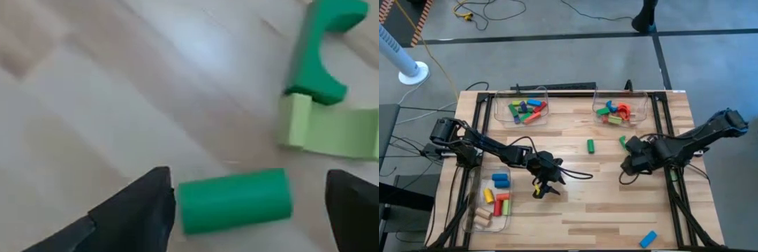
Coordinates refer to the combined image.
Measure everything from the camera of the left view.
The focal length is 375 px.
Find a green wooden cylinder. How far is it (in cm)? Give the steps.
Position in the image: (234, 201)
Opposite edges: (230, 174), (239, 226)
Apparent size = √((239 - 230)² + (226 - 174)²) = 53 px
True size ≈ 2.8 cm
Distance = focal length × true size / apparent size = 375 × 2.8 / 53 = 19.8 cm
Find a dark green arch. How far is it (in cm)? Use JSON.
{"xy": [311, 51], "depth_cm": 21.1}
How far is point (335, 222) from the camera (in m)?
0.098
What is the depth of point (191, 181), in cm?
22.7
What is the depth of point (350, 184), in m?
0.090
